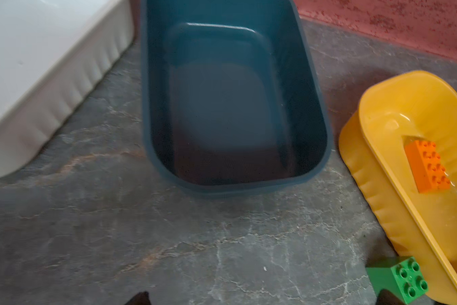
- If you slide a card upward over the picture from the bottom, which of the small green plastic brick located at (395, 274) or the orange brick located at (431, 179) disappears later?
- the orange brick
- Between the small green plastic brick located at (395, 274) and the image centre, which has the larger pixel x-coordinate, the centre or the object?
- the object
